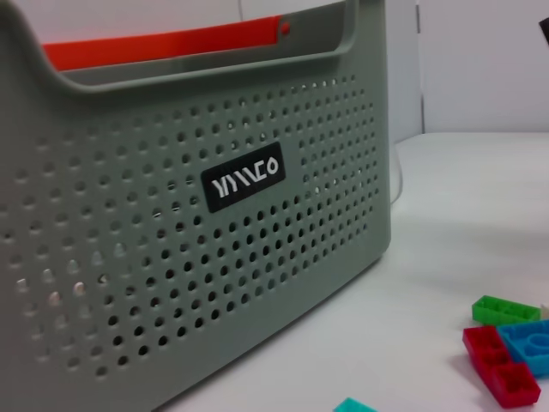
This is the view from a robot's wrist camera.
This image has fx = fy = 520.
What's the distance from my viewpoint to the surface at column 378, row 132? About 36.8 centimetres.
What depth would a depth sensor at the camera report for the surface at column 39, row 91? It's about 19.7 centimetres away.
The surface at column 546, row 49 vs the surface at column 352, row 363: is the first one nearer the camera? no
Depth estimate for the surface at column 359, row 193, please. Its depth is about 35.5 centimetres.
